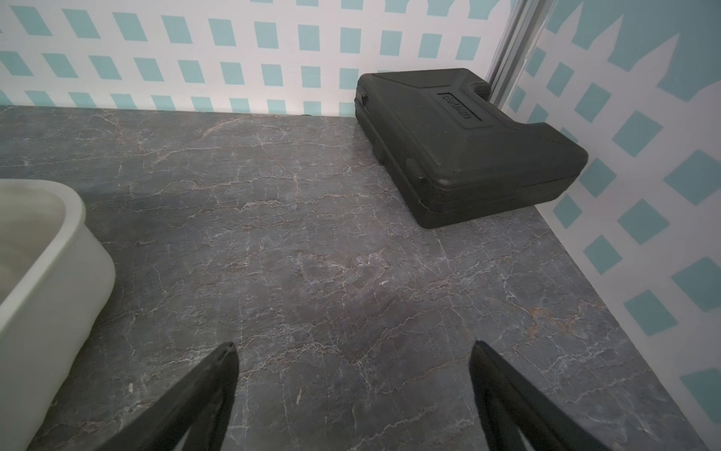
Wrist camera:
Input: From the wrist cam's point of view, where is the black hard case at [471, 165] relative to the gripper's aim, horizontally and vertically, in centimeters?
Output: The move is 10.4 centimeters right and 2.7 centimeters up.
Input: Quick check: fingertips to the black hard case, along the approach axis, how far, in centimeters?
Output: About 16.3 centimeters.
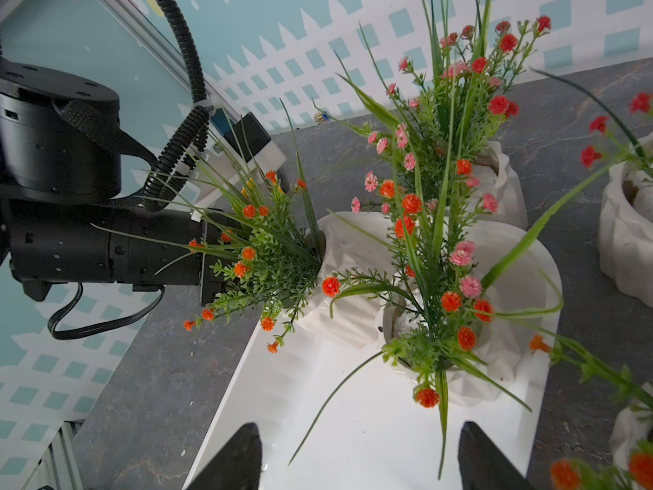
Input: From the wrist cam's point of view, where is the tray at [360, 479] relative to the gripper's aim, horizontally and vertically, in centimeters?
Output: The move is 0.2 centimeters left and 18.4 centimeters down.
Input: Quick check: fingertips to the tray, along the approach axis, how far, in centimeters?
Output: About 10.5 centimeters.
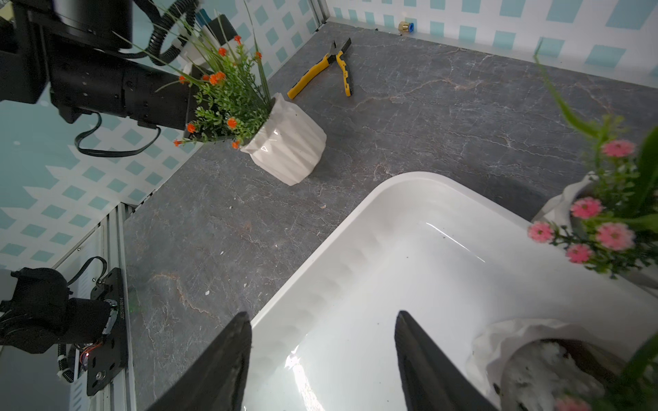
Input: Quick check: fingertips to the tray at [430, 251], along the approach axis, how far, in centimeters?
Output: About 13.7 centimeters.
